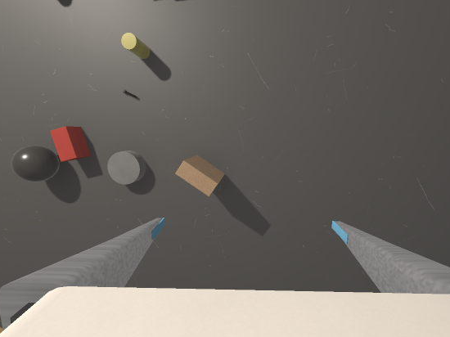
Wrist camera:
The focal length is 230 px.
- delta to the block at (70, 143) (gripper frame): Left: 30 centimeters, up: 3 centimeters, forward: 28 centimeters.
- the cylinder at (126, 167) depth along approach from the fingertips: 29 centimeters.
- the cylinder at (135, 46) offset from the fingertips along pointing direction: 27 centimeters.
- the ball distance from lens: 40 centimeters.
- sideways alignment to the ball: Left: 35 centimeters.
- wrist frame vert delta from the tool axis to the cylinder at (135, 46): Up: 18 centimeters.
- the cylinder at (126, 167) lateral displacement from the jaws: Left: 21 centimeters.
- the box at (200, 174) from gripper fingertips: 23 centimeters.
